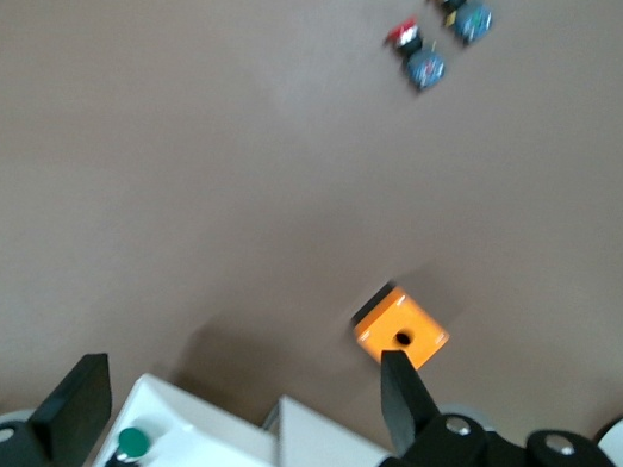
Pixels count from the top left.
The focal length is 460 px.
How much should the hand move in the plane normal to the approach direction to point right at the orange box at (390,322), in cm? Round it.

15 centimetres to the right, 13 centimetres down.

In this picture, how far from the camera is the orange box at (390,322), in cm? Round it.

53 centimetres.

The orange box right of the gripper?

Yes.

